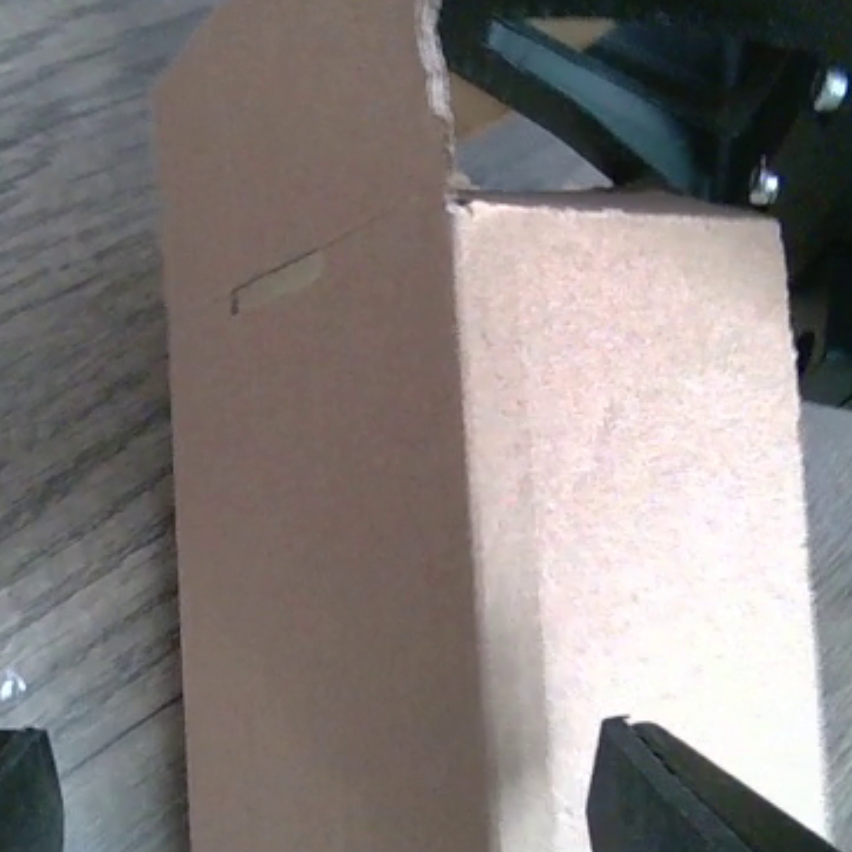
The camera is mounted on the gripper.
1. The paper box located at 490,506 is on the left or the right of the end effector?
right
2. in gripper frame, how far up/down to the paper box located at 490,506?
Up: 0.022 m
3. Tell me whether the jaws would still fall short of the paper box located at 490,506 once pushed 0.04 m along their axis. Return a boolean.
False
